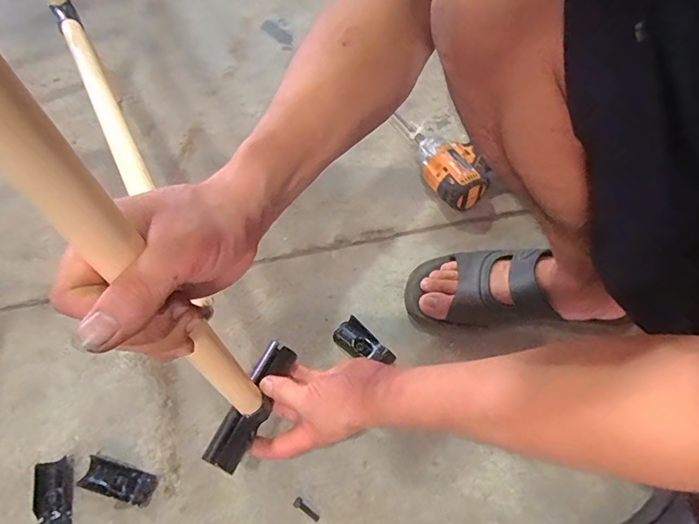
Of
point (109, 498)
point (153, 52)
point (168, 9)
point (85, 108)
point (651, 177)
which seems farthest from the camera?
point (168, 9)

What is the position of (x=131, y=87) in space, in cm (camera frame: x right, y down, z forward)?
(-41.3, -33.2, 86.1)

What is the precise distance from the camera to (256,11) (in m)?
1.009

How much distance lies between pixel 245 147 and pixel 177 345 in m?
0.133

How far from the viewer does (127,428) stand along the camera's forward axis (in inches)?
20.76

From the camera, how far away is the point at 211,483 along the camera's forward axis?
0.497 m

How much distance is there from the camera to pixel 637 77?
25.5cm

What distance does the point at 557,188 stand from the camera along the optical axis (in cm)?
33.0

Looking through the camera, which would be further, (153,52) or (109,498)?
(153,52)

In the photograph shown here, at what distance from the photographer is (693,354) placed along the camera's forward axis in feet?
0.888

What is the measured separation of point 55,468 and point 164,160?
1.542 ft

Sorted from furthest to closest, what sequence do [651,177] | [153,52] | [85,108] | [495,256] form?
[153,52], [85,108], [495,256], [651,177]

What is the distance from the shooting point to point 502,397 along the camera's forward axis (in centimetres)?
32.9

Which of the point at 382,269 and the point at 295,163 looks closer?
the point at 295,163

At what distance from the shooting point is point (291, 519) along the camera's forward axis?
473 mm

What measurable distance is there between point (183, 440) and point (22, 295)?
33.6 cm

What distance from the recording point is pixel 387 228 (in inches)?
26.42

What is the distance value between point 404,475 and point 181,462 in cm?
25.0

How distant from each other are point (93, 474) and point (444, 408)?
40.5 cm

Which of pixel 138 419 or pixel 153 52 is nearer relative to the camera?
pixel 138 419

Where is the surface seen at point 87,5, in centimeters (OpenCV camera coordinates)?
(-60.7, -59.4, 104.9)

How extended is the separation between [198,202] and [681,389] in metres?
0.292

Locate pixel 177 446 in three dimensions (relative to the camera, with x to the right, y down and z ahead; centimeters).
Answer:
(-19.7, 21.2, 52.0)
